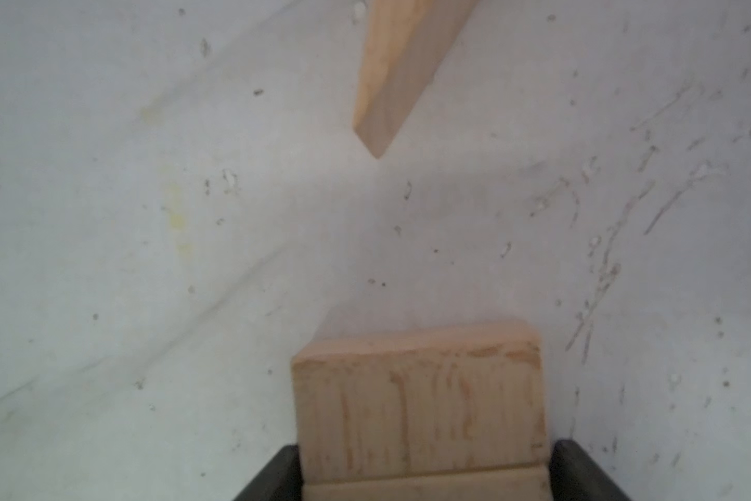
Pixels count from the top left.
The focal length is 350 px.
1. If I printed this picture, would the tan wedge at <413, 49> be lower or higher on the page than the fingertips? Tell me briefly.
In the picture, the tan wedge at <413, 49> appears higher than the fingertips.
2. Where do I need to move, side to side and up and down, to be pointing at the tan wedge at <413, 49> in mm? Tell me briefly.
The move is 4mm to the left and 93mm up.
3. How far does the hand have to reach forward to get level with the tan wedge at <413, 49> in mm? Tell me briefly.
Around 29mm to go.
